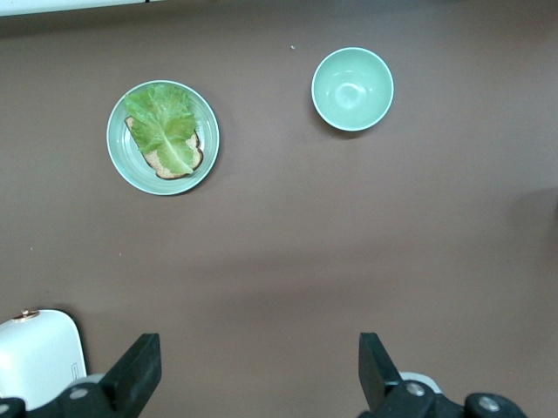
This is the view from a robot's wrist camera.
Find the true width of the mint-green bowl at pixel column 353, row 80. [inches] around 5.2 inches
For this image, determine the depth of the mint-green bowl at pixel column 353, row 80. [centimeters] around 58.4 centimeters
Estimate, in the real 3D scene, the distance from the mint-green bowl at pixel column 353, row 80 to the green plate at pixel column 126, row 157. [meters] around 0.423 meters
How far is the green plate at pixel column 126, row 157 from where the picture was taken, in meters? around 0.602 meters
